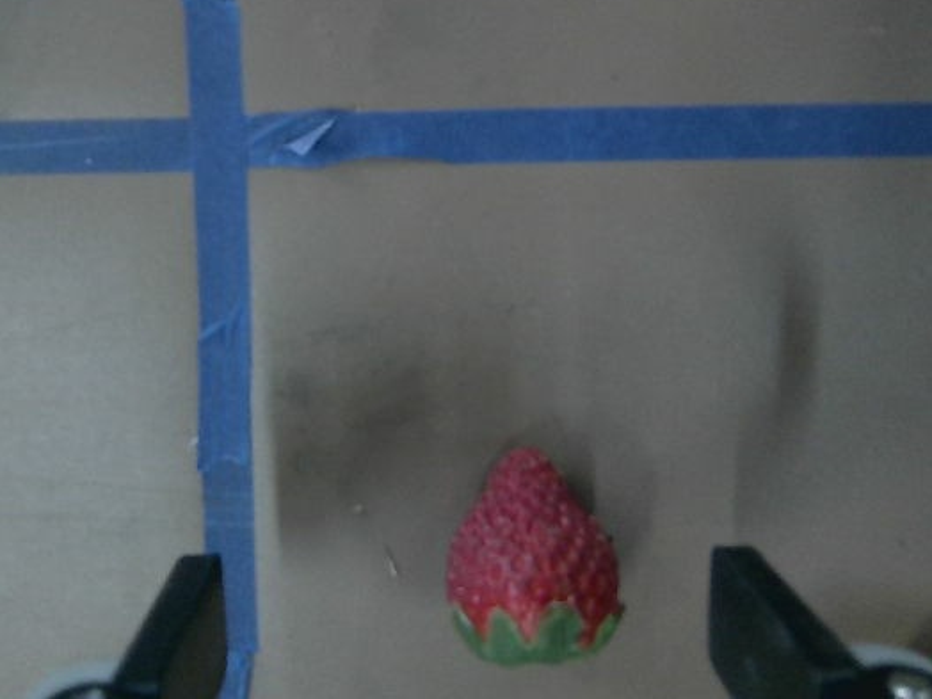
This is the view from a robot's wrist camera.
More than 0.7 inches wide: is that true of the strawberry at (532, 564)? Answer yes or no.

yes

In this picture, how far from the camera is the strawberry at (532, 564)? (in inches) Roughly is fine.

6

